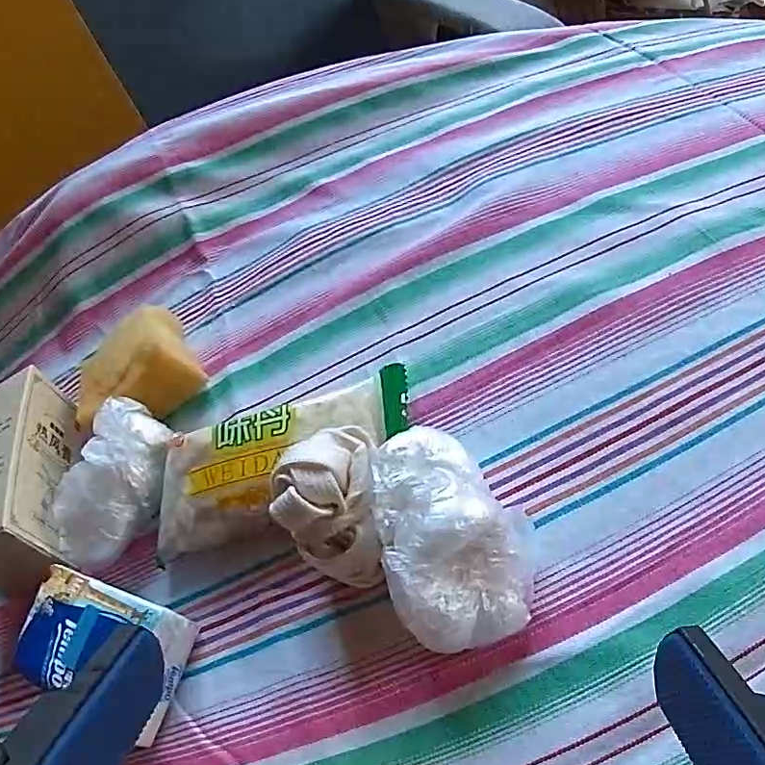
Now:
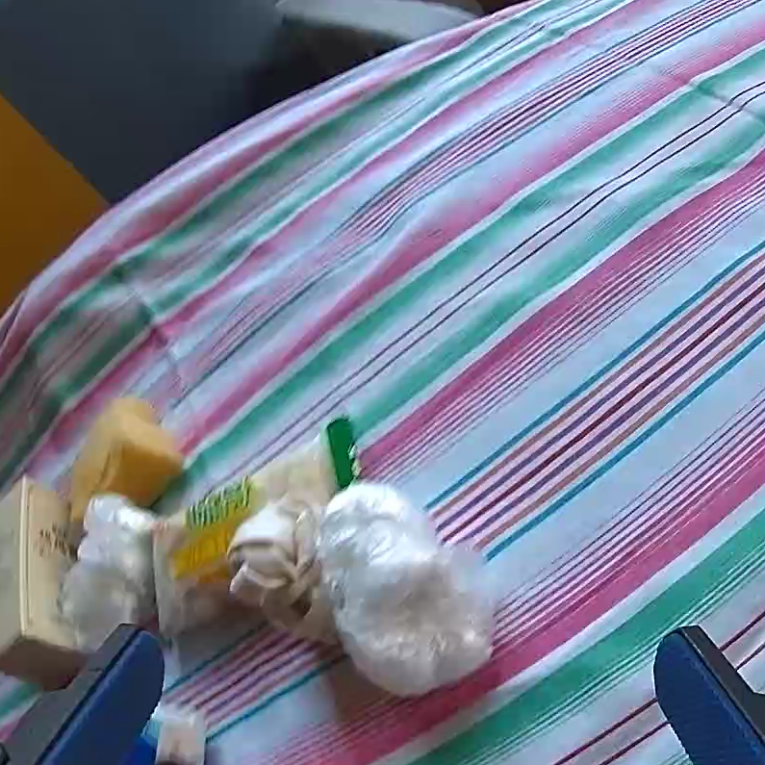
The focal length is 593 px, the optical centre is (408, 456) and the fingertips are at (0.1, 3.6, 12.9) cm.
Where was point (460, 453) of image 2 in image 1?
[514, 421]
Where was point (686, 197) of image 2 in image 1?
[757, 234]
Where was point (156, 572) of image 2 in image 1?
[165, 486]
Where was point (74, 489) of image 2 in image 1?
[83, 388]
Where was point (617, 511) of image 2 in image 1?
[665, 504]
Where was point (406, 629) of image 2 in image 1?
[455, 581]
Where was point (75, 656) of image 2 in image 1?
[52, 562]
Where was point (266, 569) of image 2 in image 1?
[314, 495]
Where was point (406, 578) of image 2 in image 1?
[467, 528]
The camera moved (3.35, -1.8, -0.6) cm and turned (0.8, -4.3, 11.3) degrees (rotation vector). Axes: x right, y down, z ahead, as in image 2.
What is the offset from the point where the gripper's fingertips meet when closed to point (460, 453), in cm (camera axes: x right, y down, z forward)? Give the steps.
Match in image 1: (514, 421)
Lens distortion: small
Corrected for the turn = (514, 421) rotated by (-0.8, 4.3, -11.3) degrees = (552, 404)
Parallax in x = 552 − 460 = 92 px
Pixels from centre = 552 − 408 = 144 px
Depth = (focal length × move right − pixels from centre × move ahead) / parallax = (593 × 3.35 − 144 × (-0.6)) / 92 = (1986.55 − (-86.4)) / 92 = 2072.95 / 92 = 22.5 cm
Right of the camera = (x − centre x) × depth / focal length = (460 − 408) × 22.5 / 593 = 2.0 cm
Down from the camera = (y − centre y) × depth / focal length = (453 − 456) × 22.5 / 593 = -0.1 cm
From the fingertips = (right, down, depth) − fingertips = (2.0, -0.1, 22.5) − (0.1, 3.6, 12.9) = (1.9, -3.7, 9.6) cm
Between the fingers? no
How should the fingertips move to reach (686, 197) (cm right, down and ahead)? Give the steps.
Match in image 1: (757, 234)
Lens distortion: too large to triangulate
Depth ≈ 22.4 cm
Right of the camera ≈ 12.4 cm
Down from the camera ≈ -11.5 cm
From the fingertips = (right, down, depth) − fingertips = (12.4, -11.5, 22.4) − (0.1, 3.6, 12.9) = (12.3, -15.1, 9.5) cm
Between the fingers? no
